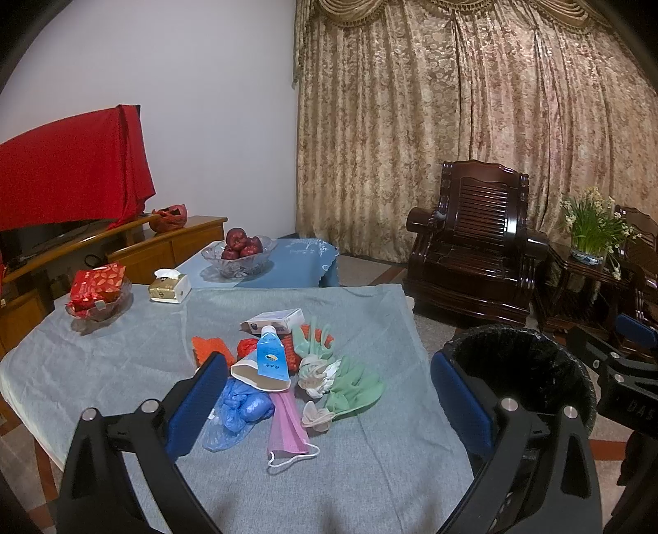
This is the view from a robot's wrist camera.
how far away is point (471,344) from the camera in this shot
(Unit: centimetres)

43.4

Please tell me the depth of point (292,381) as seen from the camera. (Unit: centimetres)

38.7

Point (326,171) vs point (292,290): how much deeper into the scene is the first in centimetres?

171.8

Estimate how far from the lens point (353,65) is. (Unit: centimetres)

177.1

How far is point (233,453) from where the picture was taken in centimetres?

25.3

How far off is point (452,332) from whoever took this picture in centimetres?

127.9

